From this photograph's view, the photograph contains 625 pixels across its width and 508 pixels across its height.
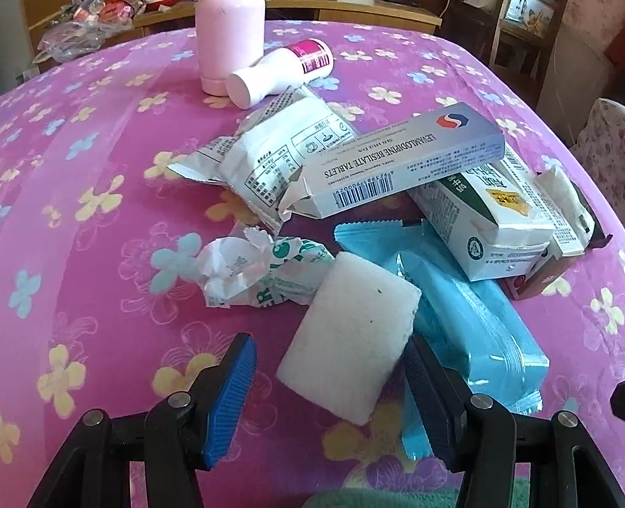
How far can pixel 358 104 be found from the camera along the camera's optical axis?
28.4 cm

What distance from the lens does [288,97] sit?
0.209 meters

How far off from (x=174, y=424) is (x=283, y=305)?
9.5cm

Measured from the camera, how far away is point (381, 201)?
0.202 meters

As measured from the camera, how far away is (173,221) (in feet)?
0.604

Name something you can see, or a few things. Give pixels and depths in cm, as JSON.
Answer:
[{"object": "long pill box", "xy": [400, 159], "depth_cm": 14.7}, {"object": "crumpled wrapper", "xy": [253, 272], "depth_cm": 13.0}, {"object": "blue packet", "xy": [475, 325], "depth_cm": 11.3}, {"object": "pink bottle", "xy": [230, 22], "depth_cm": 21.7}, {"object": "pink flowered worktop", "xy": [82, 290], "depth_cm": 15.1}, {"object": "white sponge block", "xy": [352, 336], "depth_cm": 10.7}]

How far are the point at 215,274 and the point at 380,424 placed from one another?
0.100 m

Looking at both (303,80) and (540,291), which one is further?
(303,80)

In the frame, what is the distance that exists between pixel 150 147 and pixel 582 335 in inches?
14.42

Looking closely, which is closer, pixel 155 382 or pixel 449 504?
pixel 449 504

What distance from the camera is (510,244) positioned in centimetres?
12.1

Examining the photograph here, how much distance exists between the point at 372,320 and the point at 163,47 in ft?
1.856

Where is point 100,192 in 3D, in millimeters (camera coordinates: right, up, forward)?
(-166, 50, 199)

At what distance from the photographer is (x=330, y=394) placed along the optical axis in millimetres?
104

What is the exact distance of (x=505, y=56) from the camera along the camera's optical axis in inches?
40.78

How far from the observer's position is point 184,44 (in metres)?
0.410

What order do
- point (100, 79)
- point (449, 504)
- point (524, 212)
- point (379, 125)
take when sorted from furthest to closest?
point (100, 79)
point (379, 125)
point (524, 212)
point (449, 504)

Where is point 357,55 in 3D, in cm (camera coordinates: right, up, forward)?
(6.0, 28.7, 38.1)
